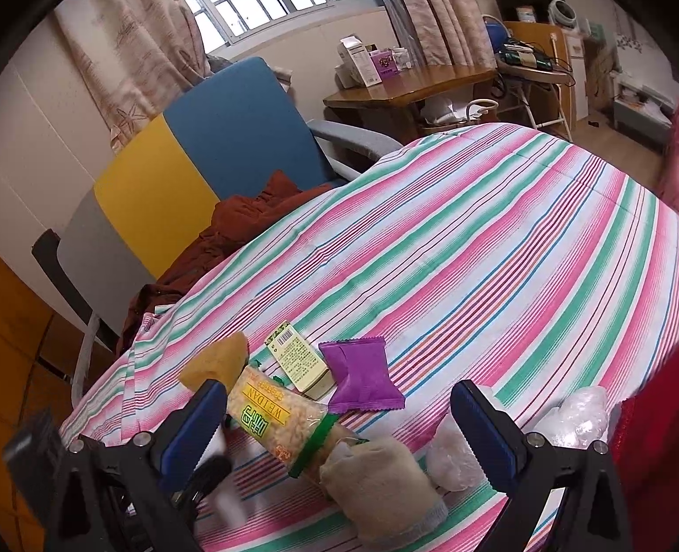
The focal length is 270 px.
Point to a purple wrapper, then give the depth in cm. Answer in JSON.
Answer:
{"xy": [361, 375], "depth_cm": 17.8}

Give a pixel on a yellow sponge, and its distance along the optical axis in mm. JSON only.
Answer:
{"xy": [219, 360], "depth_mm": 236}

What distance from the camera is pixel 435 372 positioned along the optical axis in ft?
0.61

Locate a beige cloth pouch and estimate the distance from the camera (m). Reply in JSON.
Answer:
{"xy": [381, 486], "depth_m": 0.113}

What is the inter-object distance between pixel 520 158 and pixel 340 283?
32.7 cm

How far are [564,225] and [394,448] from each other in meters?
0.28

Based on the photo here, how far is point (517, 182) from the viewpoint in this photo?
0.918 ft

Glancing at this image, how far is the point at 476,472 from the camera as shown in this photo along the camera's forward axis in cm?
10.7

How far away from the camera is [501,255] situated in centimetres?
22.8

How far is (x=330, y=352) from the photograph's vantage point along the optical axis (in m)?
0.20

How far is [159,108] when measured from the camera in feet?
2.31

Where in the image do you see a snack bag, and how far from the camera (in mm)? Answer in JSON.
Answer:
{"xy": [272, 415], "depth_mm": 173}

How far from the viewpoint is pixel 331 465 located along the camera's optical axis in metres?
0.13

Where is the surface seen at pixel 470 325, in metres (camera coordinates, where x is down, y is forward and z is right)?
(0.039, 0.199, 0.107)

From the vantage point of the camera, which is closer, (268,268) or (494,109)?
(268,268)

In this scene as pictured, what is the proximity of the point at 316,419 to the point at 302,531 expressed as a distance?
0.329 ft

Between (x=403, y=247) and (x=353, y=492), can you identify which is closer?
(x=353, y=492)

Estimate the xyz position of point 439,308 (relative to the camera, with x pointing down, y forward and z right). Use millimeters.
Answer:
(27, 222, 86)

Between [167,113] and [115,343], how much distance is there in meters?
1.01

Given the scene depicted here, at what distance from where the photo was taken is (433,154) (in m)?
0.38

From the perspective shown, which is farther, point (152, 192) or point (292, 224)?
point (152, 192)
